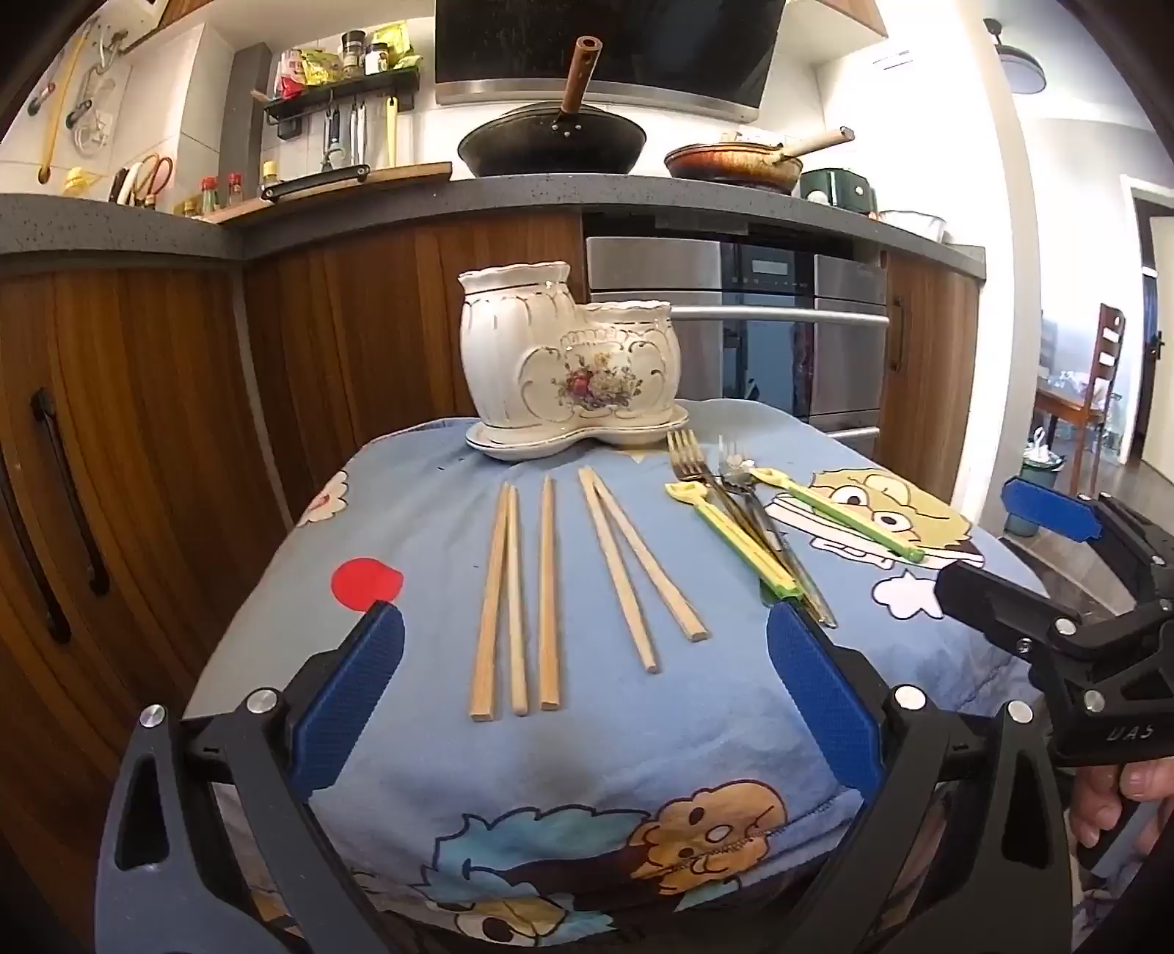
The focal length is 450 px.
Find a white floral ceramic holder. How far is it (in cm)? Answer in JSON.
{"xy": [556, 369], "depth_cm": 31.6}
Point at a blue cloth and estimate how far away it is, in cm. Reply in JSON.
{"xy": [670, 789], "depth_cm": 11.1}
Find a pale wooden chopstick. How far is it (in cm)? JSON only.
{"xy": [486, 637], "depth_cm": 17.2}
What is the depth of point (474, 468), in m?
0.336
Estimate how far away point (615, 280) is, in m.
0.562
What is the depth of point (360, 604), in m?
0.189
